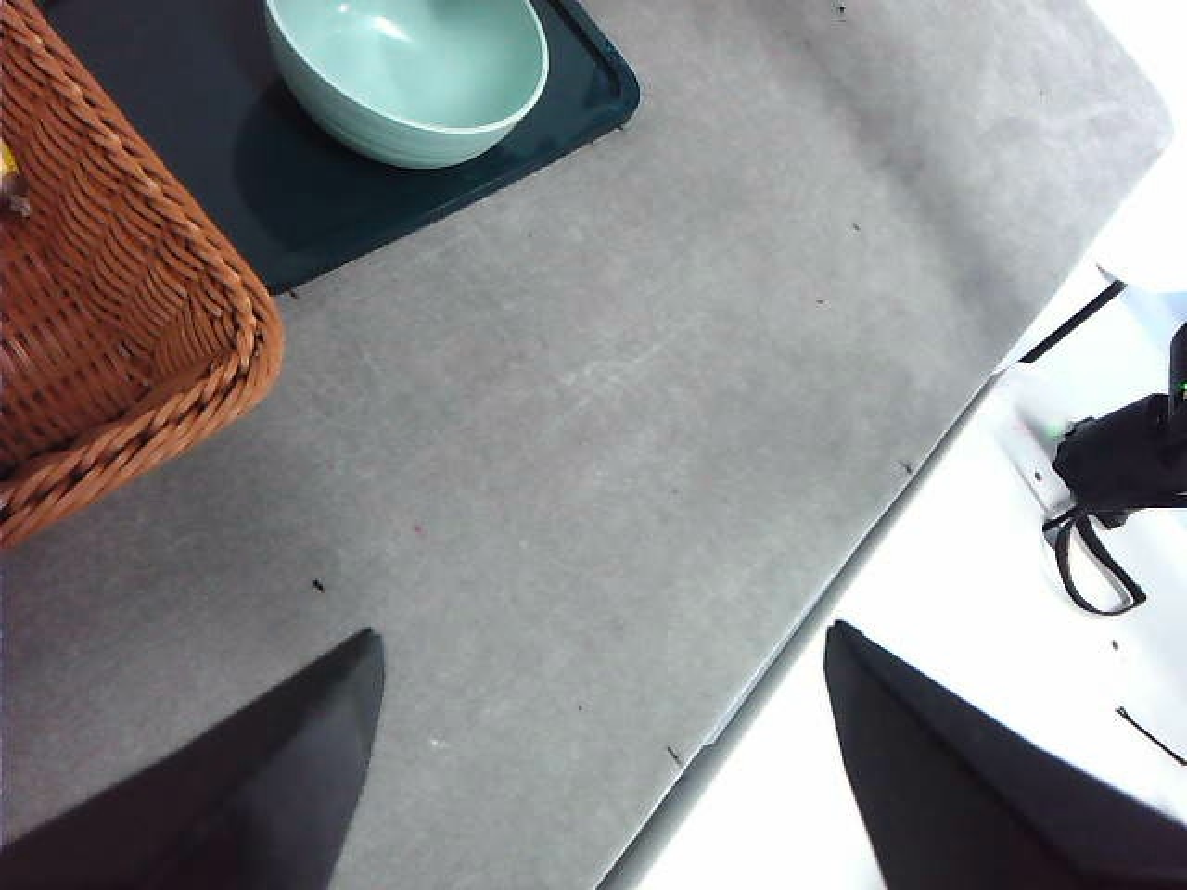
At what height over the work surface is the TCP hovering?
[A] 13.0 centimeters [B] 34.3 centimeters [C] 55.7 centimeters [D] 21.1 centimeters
D
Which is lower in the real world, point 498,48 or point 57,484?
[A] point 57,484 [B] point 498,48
B
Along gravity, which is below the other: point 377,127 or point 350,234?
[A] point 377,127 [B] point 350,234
B
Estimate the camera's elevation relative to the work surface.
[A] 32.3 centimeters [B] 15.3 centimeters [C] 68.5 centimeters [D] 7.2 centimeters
A
